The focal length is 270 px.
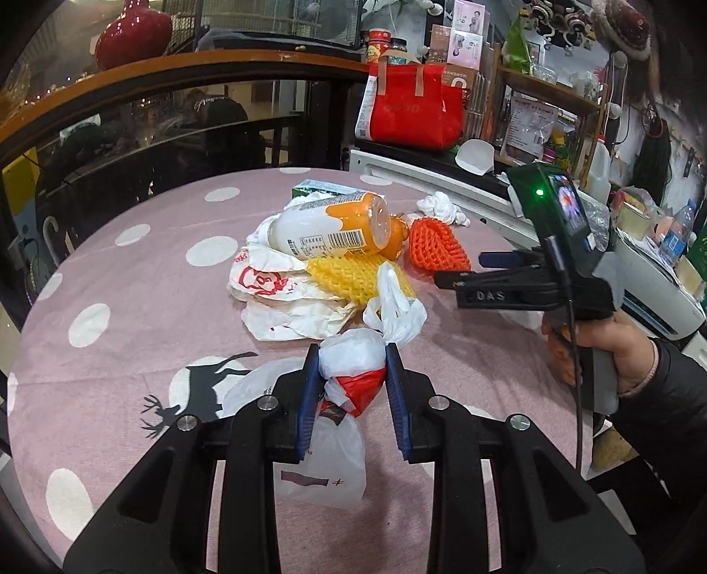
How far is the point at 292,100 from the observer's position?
3.967ft

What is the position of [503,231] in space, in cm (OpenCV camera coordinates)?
(37.0, -13.6, 59.9)

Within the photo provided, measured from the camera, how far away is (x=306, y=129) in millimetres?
1184

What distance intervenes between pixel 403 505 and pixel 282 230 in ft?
0.840

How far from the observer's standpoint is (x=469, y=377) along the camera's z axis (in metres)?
0.203

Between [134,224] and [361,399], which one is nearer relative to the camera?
[361,399]

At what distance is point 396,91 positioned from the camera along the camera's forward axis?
2.018 feet

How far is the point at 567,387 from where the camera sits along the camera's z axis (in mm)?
193

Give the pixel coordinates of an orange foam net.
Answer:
[437, 247]

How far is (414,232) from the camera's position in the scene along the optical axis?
29.7cm

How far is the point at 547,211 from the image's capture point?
138 millimetres

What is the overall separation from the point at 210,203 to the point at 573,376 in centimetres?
55.4

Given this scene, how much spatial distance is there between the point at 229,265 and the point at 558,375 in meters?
0.373

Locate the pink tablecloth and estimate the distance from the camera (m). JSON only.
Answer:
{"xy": [132, 318], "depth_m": 0.209}

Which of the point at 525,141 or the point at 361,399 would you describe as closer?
the point at 361,399

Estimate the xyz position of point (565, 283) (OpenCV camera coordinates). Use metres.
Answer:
(0.136, -0.002, 0.137)

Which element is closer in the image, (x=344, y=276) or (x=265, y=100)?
(x=344, y=276)

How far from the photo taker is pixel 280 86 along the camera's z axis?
3.912 ft

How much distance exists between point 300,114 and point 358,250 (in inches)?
49.94

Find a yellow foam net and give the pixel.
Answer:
[353,274]
